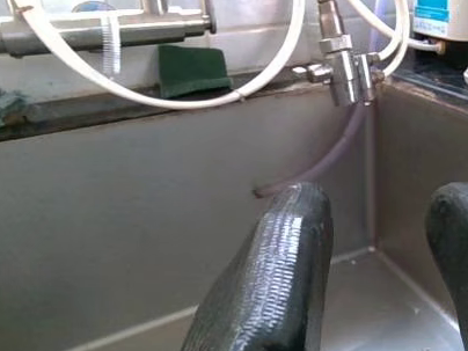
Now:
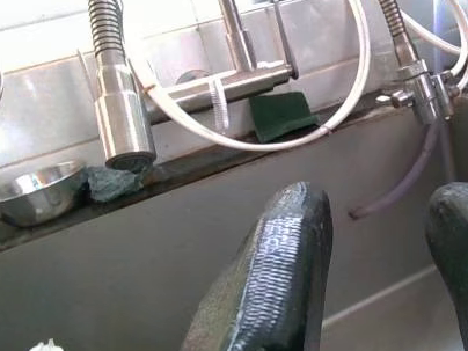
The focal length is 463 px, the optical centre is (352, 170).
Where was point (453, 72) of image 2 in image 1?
[381, 55]
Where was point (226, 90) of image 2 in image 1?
[123, 31]
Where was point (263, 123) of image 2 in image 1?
[170, 76]
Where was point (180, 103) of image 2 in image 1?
[64, 35]
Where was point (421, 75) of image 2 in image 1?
[343, 51]
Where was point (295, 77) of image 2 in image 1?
[213, 31]
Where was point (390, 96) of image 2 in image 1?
[306, 69]
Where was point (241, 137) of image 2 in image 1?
[143, 88]
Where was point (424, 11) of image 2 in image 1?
out of view
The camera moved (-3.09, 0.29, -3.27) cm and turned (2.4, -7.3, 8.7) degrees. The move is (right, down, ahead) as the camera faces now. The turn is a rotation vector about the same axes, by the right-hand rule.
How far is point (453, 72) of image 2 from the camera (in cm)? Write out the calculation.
In image 1: (381, 55)
Lens distortion: small
With the camera's turn undone = (381, 55) rotated by (-2.4, 7.3, -8.7) degrees = (424, 66)
Disparity in x = 424 - 453 = -29 px
Pixels from centre = 424 - 352 = 72 px
Depth = (focal length × move right - pixels from centre × move ahead) / disparity = (463 × (-3.09) - 72 × (-3.27)) / (-29) = (-1430.67 - (-235.44)) / (-29) = -1195.23 / (-29) = 41.2 cm
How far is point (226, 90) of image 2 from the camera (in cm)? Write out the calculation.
In image 1: (123, 31)
Lens distortion: small
With the camera's turn undone = (123, 31) rotated by (-2.4, 7.3, -8.7) degrees = (179, 88)
Disparity in x = 179 - 226 = -47 px
Pixels from centre = 179 - 352 = -173 px
Depth = (focal length × move right - pixels from centre × move ahead) / disparity = (463 × (-3.09) - (-173) × (-3.27)) / (-47) = (-1430.67 - 565.71) / (-47) = -1996.38 / (-47) = 42.5 cm
